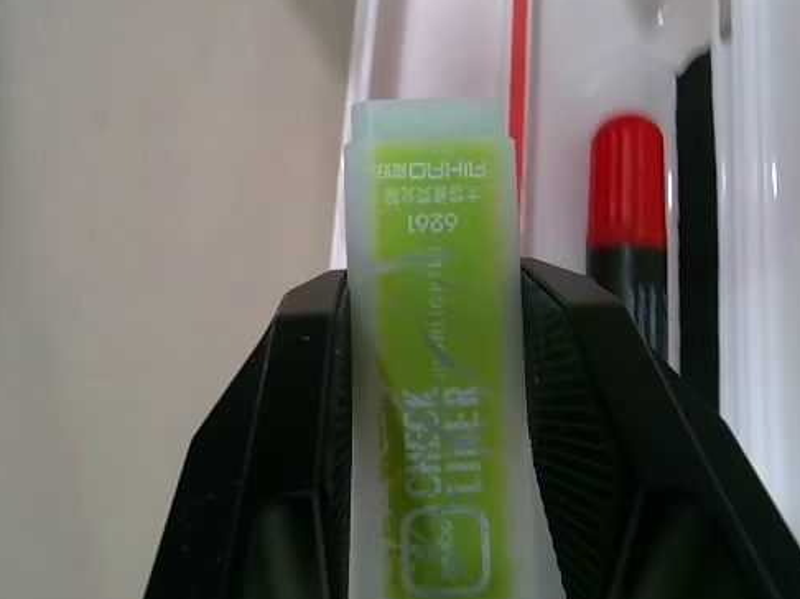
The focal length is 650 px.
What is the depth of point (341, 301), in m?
0.087
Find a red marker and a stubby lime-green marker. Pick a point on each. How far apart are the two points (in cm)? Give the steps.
Red marker: pixel (627, 163), depth ≈ 15.7 cm
Stubby lime-green marker: pixel (441, 450), depth ≈ 8.4 cm
Gap in the image plane ≈ 6.8 cm
Depth gap = 15.7 - 8.4 = 7.3 cm
Total distance = √(gap in the image plane² + depth gap²) = √(6.8² + 7.3²) = 10.0 cm
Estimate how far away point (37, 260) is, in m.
0.152
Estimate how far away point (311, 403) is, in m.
0.066
